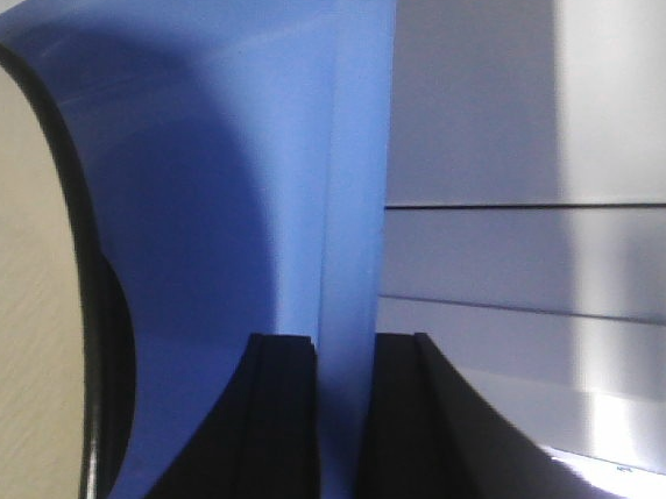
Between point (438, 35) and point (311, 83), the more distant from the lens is point (438, 35).
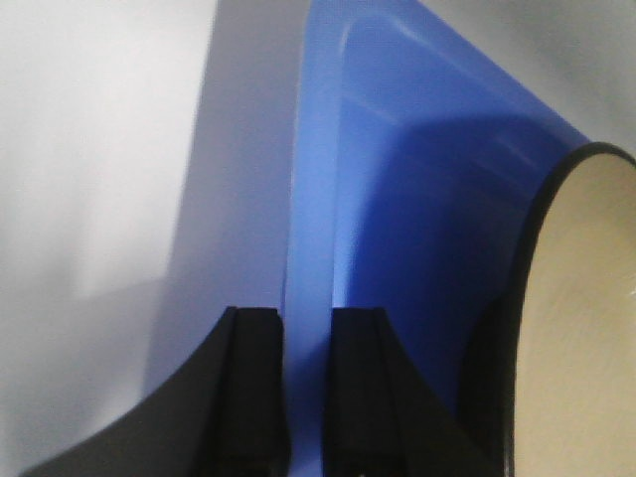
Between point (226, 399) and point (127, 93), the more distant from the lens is point (127, 93).
